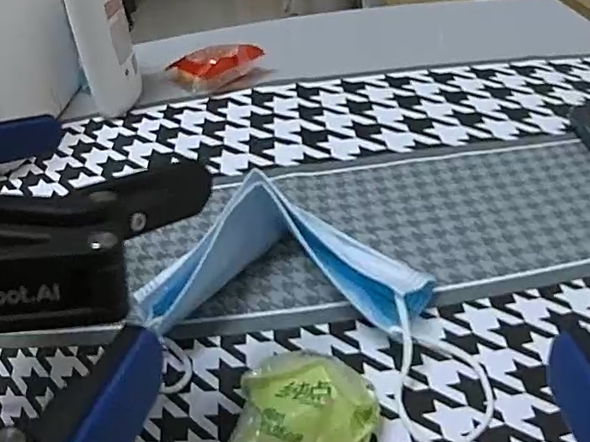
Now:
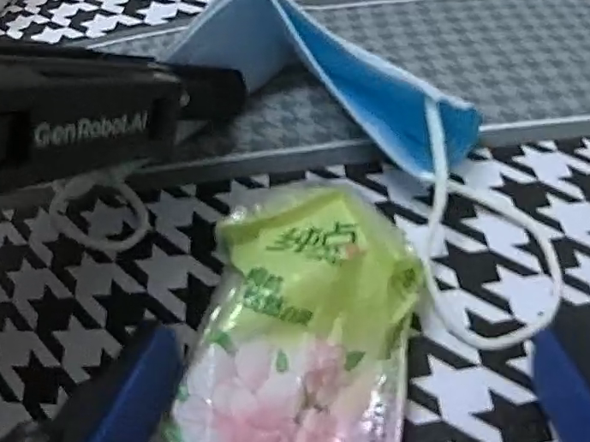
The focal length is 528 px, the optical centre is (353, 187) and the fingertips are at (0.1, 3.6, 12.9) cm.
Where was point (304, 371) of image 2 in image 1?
out of view
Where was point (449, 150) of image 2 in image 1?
[409, 309]
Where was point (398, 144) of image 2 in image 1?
[370, 305]
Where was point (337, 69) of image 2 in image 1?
[324, 252]
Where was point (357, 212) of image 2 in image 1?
[331, 374]
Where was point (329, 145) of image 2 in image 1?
[318, 306]
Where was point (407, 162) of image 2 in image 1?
[376, 319]
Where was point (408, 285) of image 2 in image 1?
[367, 418]
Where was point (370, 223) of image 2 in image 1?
[340, 381]
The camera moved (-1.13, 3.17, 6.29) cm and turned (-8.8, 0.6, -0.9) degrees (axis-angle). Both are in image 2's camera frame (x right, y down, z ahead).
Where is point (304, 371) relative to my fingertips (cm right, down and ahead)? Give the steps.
In image 1: out of view, so can't triangulate
Estimated depth ≈ 10.2 cm
Right of the camera ≈ -1.0 cm
Down from the camera ≈ 3.7 cm
From the fingertips = (right, down, depth) - fingertips = (-1.0, 3.7, 10.2) - (0.1, 3.6, 12.9) = (-1.1, 0.1, -2.7) cm
Between the fingers? maybe
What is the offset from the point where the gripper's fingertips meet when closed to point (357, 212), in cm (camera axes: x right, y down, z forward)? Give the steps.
In image 1: (331, 374)
Lens distortion: too large to triangulate
Estimated depth ≈ 12.2 cm
Right of the camera = (x - centre x) * depth / focal length = (357 - 353) * 12.2 / 528 = 0.1 cm
Down from the camera = (y - centre y) * depth / focal length = (212 - 187) * 12.2 / 528 = 0.6 cm
From the fingertips = (right, down, depth) - fingertips = (0.1, 0.6, 12.2) - (0.1, 3.6, 12.9) = (0.0, -3.0, -0.7) cm
Between the fingers? no
